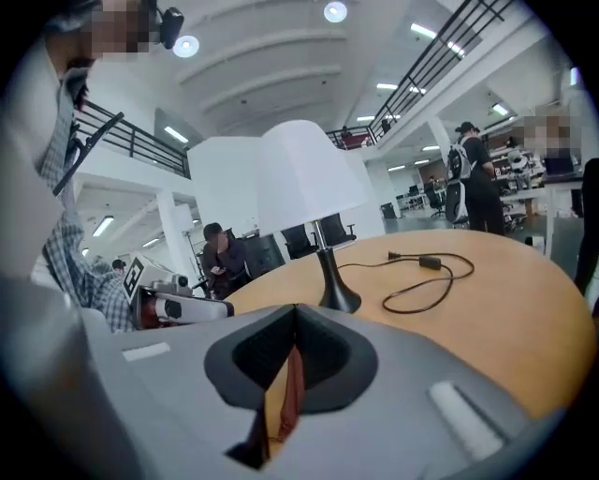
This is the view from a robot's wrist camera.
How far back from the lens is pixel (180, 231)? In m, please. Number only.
1.781
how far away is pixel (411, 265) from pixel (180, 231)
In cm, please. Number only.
255.5
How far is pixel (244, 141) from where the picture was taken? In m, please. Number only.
2.627
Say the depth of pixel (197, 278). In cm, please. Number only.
219.3
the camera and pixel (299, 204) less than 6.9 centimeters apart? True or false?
false
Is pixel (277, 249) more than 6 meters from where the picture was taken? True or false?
false
